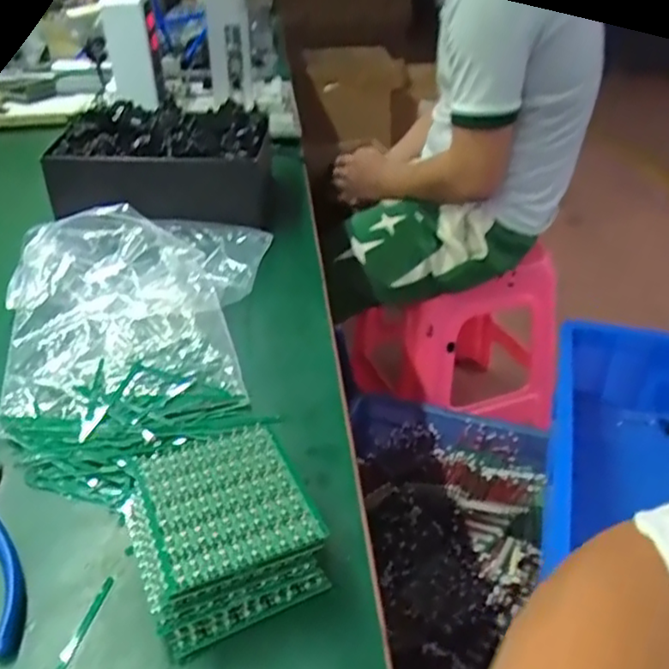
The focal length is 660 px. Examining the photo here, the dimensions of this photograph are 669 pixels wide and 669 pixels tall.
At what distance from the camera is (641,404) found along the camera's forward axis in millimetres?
1083

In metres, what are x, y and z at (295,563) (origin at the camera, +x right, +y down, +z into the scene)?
(-0.021, 0.125, 0.362)

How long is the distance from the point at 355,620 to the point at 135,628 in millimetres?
118

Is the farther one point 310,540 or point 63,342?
point 63,342

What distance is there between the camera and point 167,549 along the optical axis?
33.4 centimetres

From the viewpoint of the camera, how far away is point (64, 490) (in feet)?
1.419

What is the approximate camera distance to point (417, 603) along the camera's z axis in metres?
0.831

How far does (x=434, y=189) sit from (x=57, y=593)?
1.024 m

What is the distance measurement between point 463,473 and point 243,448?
677mm

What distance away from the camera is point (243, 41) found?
107.3 centimetres

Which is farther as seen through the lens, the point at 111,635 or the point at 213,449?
the point at 213,449

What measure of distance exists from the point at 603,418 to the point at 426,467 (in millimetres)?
326

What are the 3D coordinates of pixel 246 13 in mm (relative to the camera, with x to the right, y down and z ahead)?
(-137, -502, 1037)

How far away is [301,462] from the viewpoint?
45.7 centimetres

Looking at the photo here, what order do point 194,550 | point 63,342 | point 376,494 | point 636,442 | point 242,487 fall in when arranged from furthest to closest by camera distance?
point 636,442 > point 376,494 > point 63,342 > point 242,487 > point 194,550

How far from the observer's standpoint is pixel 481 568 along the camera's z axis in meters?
0.853

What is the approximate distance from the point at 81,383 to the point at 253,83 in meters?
0.786

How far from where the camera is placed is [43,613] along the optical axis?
36.0cm

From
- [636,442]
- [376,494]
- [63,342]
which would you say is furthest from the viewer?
[636,442]

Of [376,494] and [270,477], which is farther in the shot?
[376,494]

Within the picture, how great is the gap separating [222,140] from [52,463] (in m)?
0.441

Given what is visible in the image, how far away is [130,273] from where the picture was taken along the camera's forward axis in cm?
58.6

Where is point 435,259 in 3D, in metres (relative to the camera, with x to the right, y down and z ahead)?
(0.177, -0.132, 1.167)
